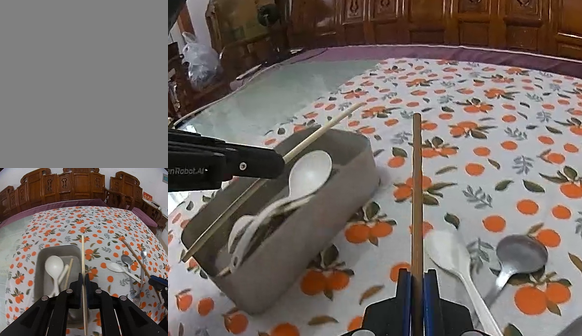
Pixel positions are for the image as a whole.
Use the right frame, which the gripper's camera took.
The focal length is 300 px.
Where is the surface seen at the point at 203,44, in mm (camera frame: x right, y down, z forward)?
(-1329, -973, 1885)

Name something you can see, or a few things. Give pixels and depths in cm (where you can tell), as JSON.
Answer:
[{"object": "white plastic spoon", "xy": [449, 252], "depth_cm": 23.9}, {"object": "dark brown chopstick", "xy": [417, 189]}]

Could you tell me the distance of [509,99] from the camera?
45.5 centimetres

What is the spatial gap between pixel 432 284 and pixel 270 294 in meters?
0.180

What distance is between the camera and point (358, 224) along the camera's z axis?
0.955ft

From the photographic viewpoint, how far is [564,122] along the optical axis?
14.61 inches

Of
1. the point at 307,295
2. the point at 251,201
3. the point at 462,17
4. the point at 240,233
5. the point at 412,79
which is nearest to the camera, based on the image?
the point at 307,295

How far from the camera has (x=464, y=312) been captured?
3.41 inches

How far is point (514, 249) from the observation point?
0.726 feet

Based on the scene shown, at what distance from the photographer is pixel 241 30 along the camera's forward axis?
5.704ft

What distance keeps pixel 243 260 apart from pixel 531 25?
4.144ft

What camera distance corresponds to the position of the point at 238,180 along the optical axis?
0.315 metres

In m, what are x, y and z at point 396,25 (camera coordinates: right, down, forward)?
(0.090, -0.735, 1.425)

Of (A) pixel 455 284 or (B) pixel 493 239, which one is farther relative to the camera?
(B) pixel 493 239

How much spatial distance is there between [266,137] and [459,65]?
435mm

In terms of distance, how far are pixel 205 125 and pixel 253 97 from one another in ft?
0.508

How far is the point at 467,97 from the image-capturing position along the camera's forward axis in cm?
48.6

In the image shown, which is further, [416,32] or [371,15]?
[371,15]
